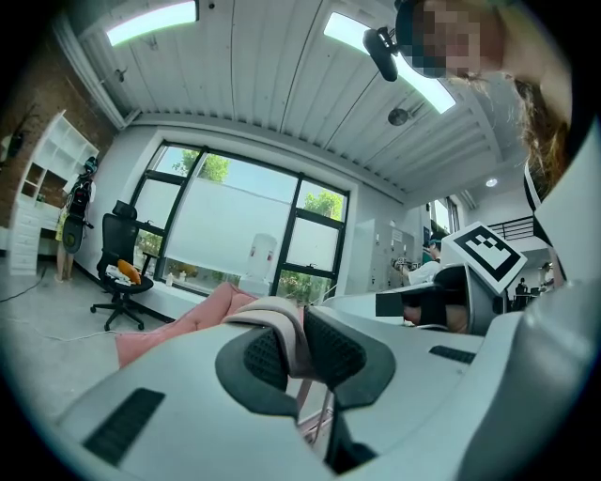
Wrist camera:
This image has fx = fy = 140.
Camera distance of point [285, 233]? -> 2.11 m
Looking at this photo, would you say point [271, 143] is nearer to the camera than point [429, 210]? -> yes
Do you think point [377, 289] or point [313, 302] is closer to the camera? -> point [377, 289]
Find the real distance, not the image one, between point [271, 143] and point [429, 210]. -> 4.02 m
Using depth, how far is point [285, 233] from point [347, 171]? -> 1.45 m
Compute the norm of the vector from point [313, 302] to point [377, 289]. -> 1.02 m
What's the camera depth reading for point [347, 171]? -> 2.17 m
